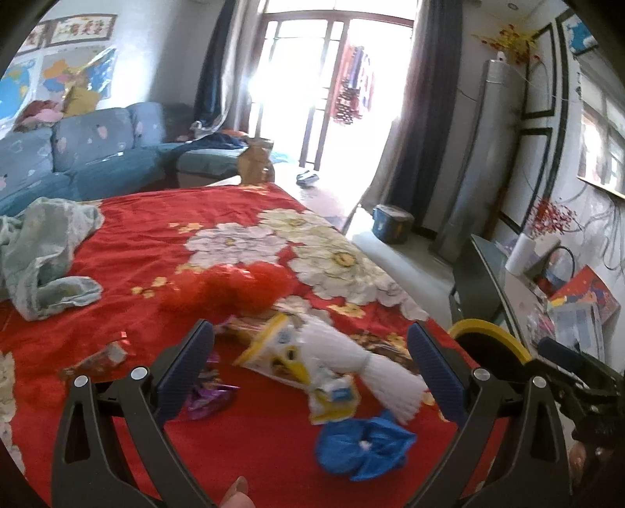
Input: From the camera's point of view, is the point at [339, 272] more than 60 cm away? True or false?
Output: False.
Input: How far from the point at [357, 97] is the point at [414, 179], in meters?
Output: 1.394
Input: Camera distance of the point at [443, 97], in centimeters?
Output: 145.0
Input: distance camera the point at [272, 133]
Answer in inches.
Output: 98.6
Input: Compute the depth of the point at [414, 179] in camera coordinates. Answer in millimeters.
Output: 1838
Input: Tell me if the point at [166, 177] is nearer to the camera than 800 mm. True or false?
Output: False.
